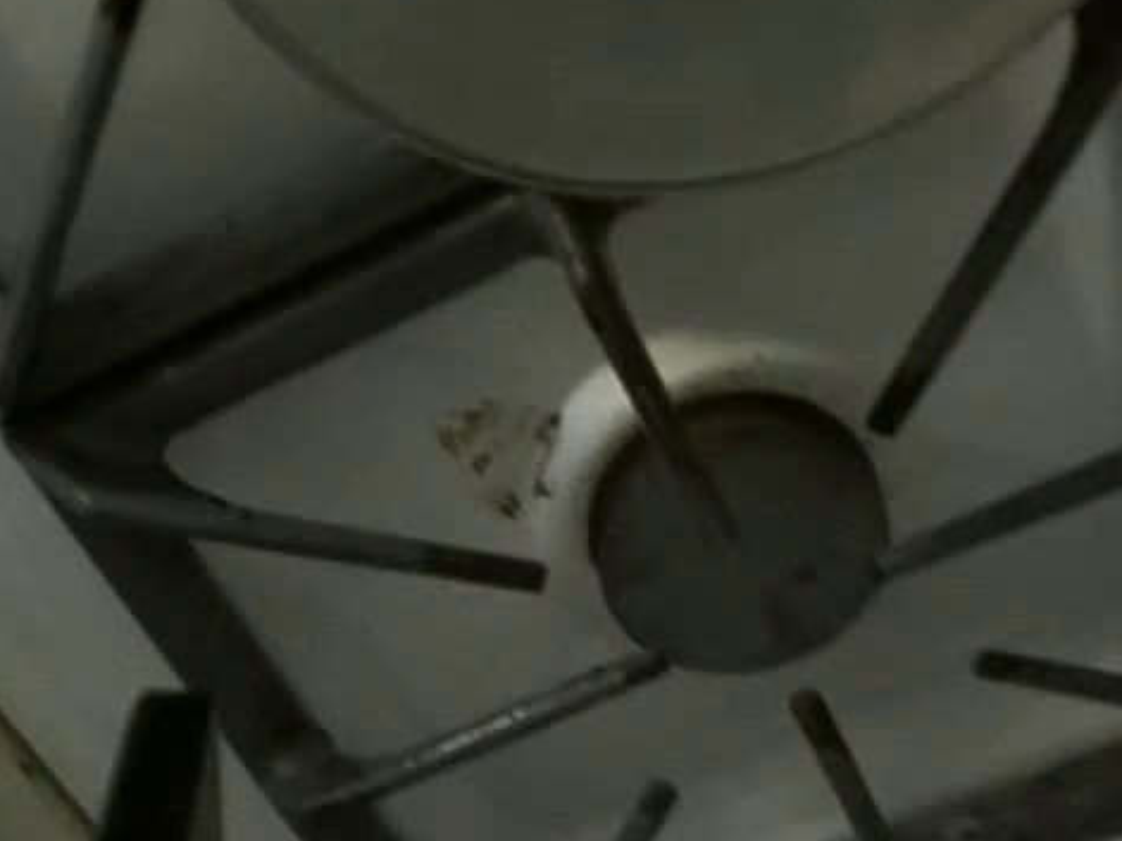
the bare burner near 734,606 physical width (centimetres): 6.5
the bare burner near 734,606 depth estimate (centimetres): 39.7
